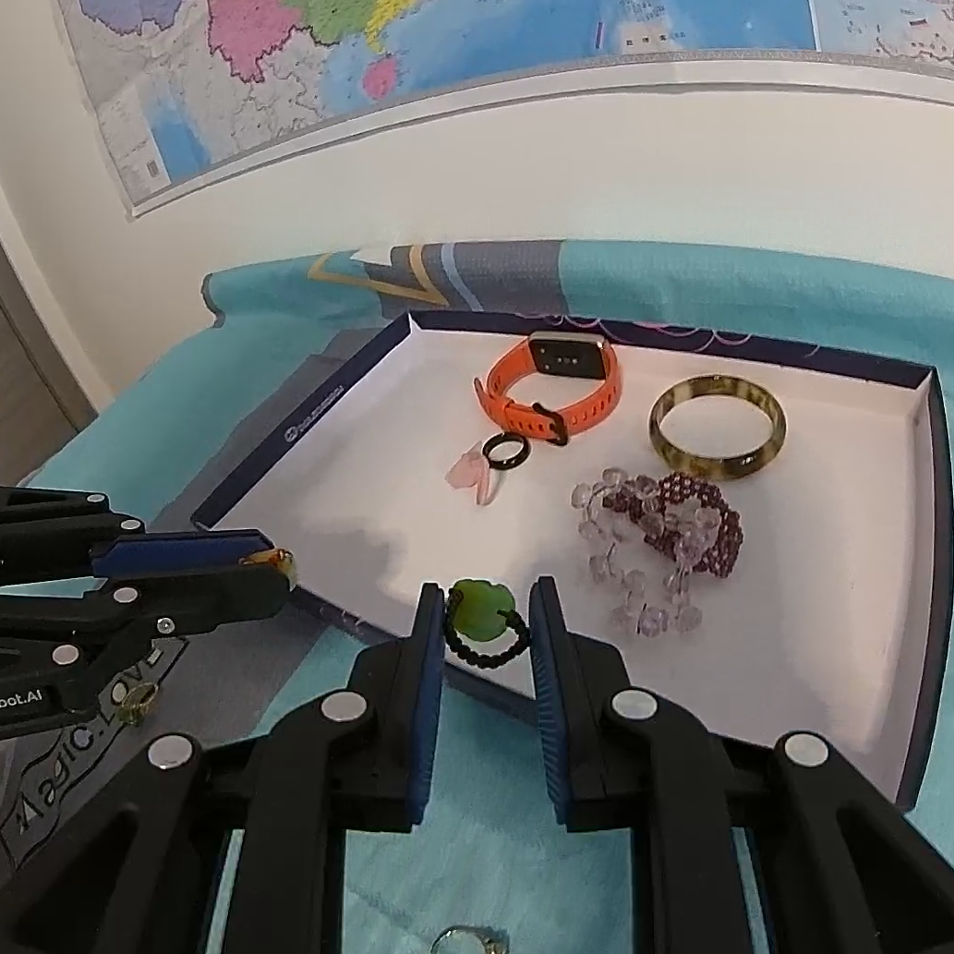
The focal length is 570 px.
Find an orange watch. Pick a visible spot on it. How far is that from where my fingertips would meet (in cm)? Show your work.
Where the fingertips would meet: pixel (487, 616), depth ≈ 12.9 cm
Orange watch: pixel (552, 353), depth ≈ 28.7 cm
Ahead = object depth - fingertip depth = 28.7 - 12.9 = 15.8 cm
Right of the fingertips ≈ 3.5 cm
Down from the fingertips ≈ -9.2 cm
Distance = √(ahead² + right² + down²) = √(15.8² + 3.5² + (-9.2)²) = 18.6 cm
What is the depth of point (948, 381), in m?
0.227
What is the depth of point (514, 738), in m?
0.166
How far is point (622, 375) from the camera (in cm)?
27.7
